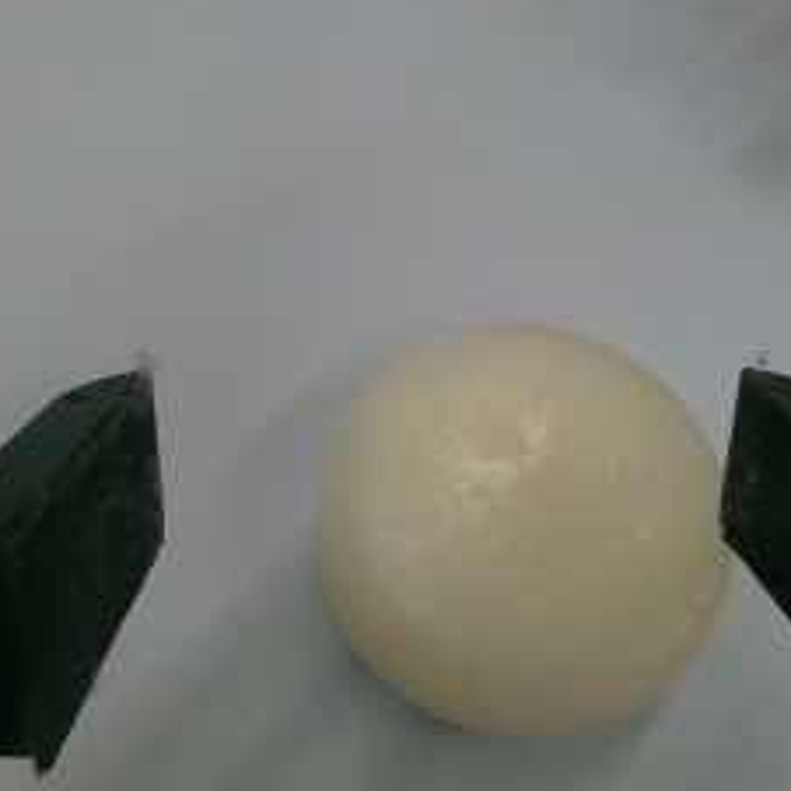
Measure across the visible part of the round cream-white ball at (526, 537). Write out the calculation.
Real span: about 6.6 cm
Edges: (526, 327), (526, 733)
Span in the image = 733 - 327 = 406 px
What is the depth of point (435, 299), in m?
0.178
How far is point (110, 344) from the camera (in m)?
0.169
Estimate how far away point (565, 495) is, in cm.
11.6
